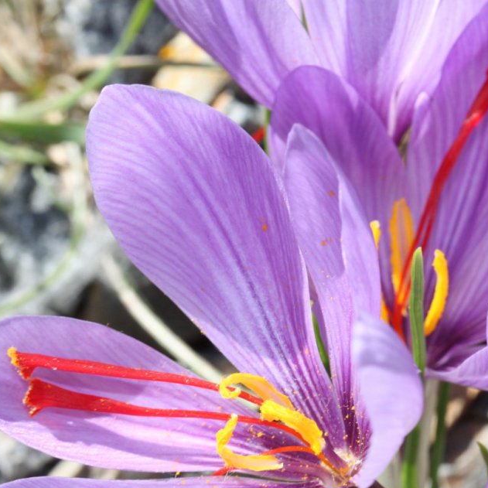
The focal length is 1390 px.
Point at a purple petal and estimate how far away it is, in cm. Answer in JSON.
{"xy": [211, 234], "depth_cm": 12.3}
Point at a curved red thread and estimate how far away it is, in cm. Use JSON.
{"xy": [449, 162], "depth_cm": 12.9}
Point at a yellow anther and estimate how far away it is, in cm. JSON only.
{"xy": [400, 239], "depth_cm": 13.3}
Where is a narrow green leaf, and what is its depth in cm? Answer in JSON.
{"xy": [421, 363], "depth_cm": 12.0}
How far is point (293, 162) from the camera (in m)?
0.114
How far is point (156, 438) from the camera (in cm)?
12.4
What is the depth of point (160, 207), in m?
0.121
